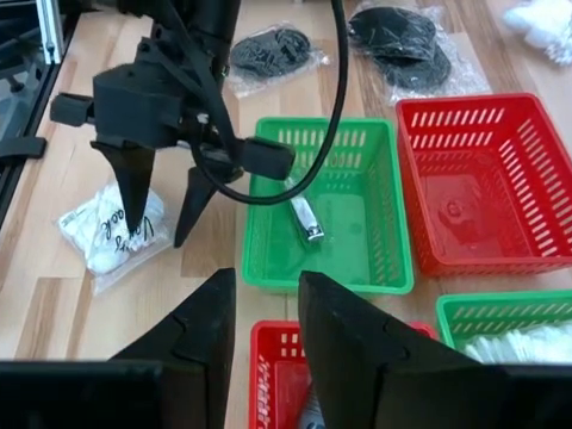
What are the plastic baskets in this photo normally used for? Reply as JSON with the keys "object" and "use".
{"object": "plastic basket", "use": "holding and sorting small items"}

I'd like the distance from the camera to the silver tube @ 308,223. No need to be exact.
0.33 m or so.

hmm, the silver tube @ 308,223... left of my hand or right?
Right!

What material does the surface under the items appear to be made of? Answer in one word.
Wood

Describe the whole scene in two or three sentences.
A black robot gripper reaches over a work surface, while the dark fingers of another gripper show at the bottom edge. Red and green plastic baskets stand on the surface, some with items inside. Clear bags holding black or white items lie around them.

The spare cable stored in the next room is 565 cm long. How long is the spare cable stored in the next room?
565 cm

